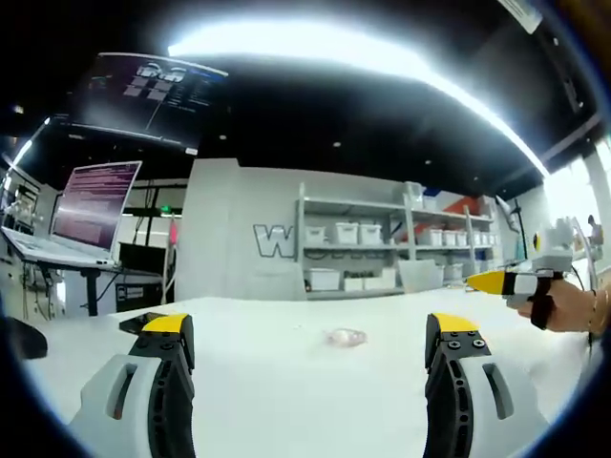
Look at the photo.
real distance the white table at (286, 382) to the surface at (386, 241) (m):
3.15
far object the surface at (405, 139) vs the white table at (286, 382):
surface at (405, 139)
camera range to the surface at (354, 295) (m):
2.33
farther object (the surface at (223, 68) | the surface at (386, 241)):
surface at (386, 241)
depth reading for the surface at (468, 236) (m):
2.77
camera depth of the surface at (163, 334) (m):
0.07
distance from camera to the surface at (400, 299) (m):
1.01
